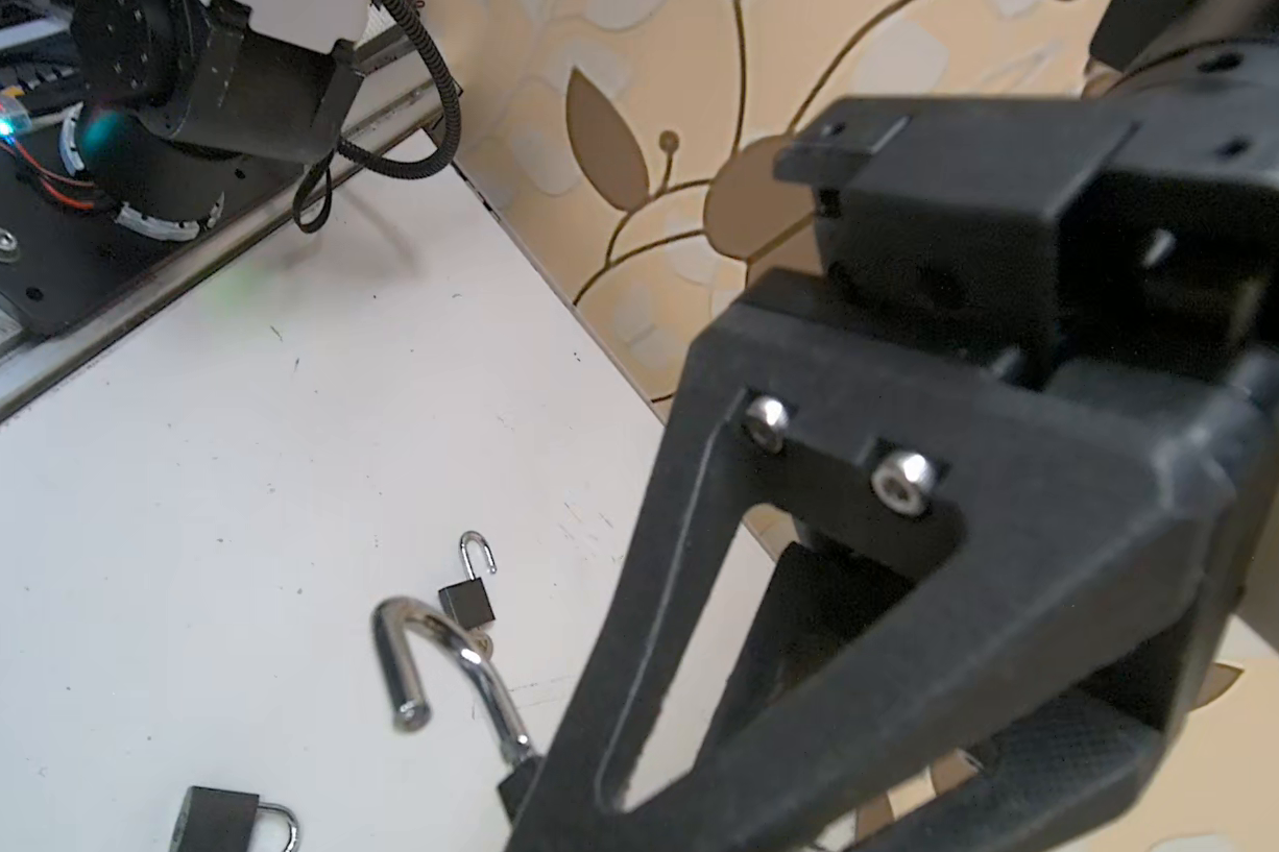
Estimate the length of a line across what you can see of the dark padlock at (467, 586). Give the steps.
Physical size ≈ 6.6 cm
Edge pixels: (465, 630), (470, 531)
Size in pixels = √((470 - 465)² + (630 - 531)²) = 99 px
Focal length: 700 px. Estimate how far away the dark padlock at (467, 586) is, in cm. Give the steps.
Depth = focal length · physical size / size in pixels = 700 · 6.6 / 99 = 46.7 cm
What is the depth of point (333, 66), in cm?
32.1
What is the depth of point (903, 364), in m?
0.08
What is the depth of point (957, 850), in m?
0.10
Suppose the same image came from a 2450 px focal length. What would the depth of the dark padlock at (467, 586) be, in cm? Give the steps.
Depth = focal length · physical size / size in pixels = 2450 · 6.6 / 99 = 163.3 cm
